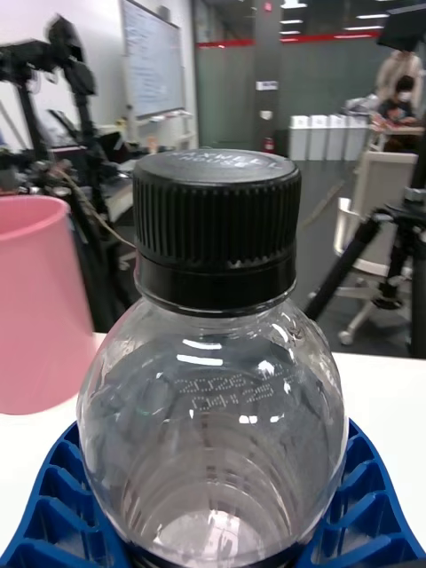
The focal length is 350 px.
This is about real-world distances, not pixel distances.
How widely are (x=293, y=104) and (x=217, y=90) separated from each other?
1.305 m

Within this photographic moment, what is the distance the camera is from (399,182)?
1.388m

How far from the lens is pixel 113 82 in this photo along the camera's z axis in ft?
10.633

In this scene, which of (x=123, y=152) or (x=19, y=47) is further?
(x=123, y=152)

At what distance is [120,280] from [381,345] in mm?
1357

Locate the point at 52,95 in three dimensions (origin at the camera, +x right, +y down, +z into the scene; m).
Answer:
(-1.104, -1.344, 2.411)

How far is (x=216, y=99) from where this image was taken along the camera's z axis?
19.573 ft

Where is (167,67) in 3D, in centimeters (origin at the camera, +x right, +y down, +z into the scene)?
(-47.5, -243.1, 380.5)

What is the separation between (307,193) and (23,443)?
4468 millimetres

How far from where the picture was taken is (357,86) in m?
5.323

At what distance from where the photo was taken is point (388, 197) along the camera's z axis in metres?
1.445

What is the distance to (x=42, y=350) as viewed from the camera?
1.245ft

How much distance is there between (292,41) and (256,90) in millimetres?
838

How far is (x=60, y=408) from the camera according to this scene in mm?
418

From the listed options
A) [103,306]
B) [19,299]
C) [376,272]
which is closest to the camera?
[19,299]

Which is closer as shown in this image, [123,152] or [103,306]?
[103,306]

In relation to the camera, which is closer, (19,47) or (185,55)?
(19,47)

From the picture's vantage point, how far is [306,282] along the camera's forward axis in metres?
2.481

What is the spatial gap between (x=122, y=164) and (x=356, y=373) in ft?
7.558

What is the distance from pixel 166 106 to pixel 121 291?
3.421m

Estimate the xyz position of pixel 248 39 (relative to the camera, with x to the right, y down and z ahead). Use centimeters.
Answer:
(62.0, -396.6, 550.5)

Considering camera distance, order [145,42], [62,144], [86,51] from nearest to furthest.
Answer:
1. [62,144]
2. [86,51]
3. [145,42]

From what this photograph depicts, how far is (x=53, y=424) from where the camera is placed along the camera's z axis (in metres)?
0.397
